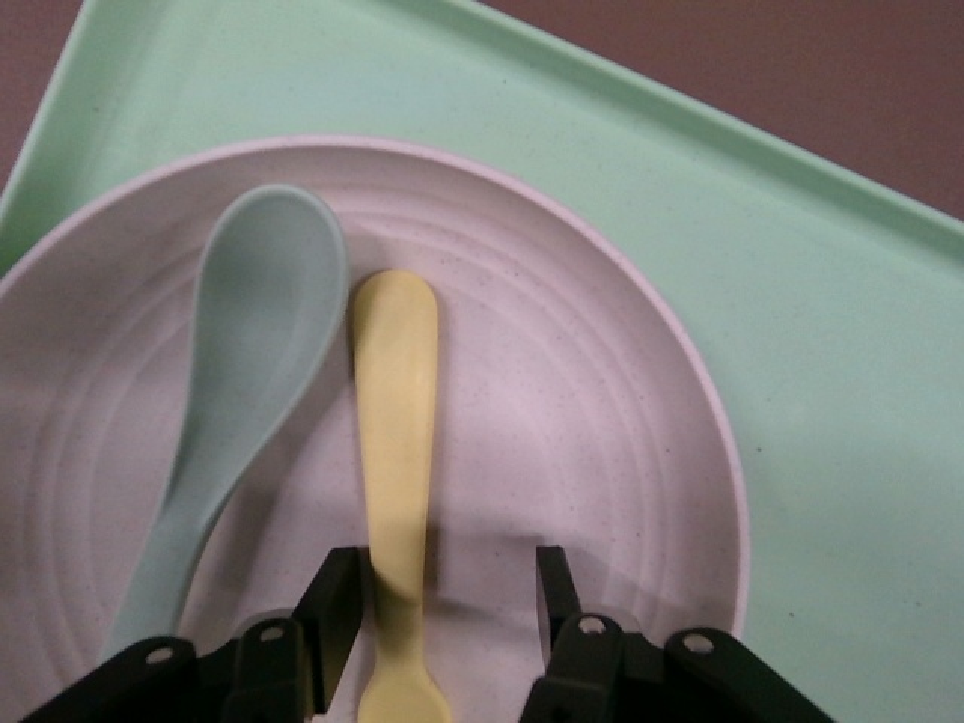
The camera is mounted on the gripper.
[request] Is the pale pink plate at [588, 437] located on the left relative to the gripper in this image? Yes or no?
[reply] no
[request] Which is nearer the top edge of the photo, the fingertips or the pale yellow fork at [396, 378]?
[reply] the pale yellow fork at [396, 378]
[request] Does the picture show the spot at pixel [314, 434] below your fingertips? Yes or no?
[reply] no
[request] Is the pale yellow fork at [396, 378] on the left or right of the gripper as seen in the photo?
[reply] left
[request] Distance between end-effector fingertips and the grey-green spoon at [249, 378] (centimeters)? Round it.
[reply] 8 centimeters
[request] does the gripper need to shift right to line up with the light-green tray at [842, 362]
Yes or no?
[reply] yes
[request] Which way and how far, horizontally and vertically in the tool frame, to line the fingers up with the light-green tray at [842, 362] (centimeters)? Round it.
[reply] right by 11 centimeters and up by 6 centimeters
